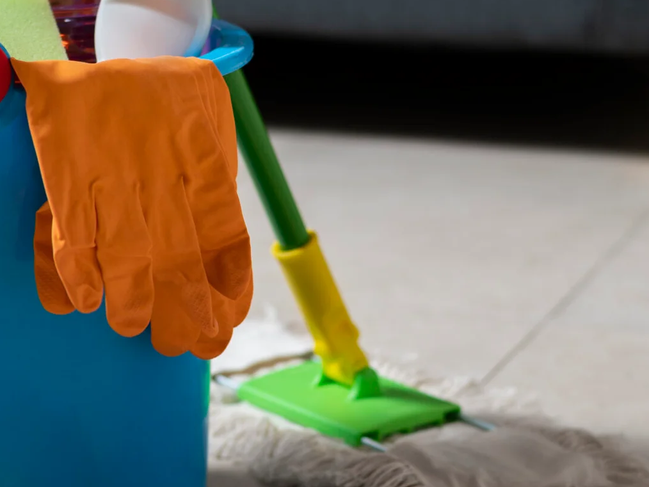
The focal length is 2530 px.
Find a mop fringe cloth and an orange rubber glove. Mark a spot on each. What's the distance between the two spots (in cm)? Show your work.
Mop fringe cloth: at (453, 474), depth ≈ 141.1 cm
Orange rubber glove: at (139, 199), depth ≈ 123.5 cm
Offset across the image ≈ 22.3 cm
Depth offset = 141.1 − 123.5 = 17.6 cm
Total distance = √(offset across the image² + depth offset²) = √(22.3² + 17.6²) = 28.4 cm
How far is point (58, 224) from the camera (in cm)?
122.4
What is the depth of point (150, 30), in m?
1.267
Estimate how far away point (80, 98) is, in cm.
121.3
